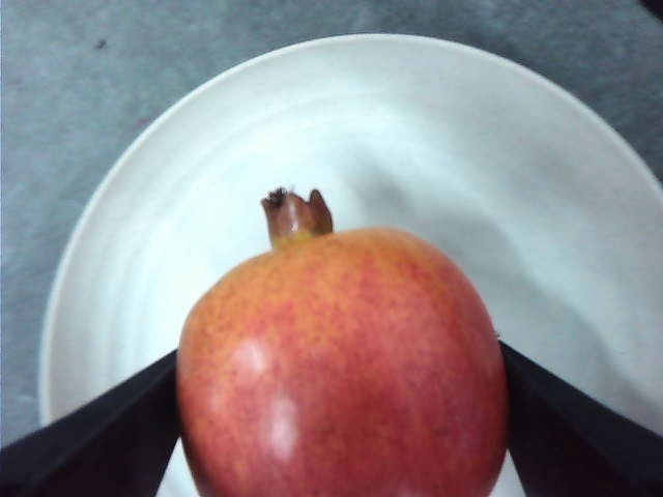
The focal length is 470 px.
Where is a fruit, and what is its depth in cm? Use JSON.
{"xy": [342, 368], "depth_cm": 8.1}
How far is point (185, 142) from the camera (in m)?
0.16
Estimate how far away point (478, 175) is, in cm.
16.0
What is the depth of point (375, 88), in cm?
15.6
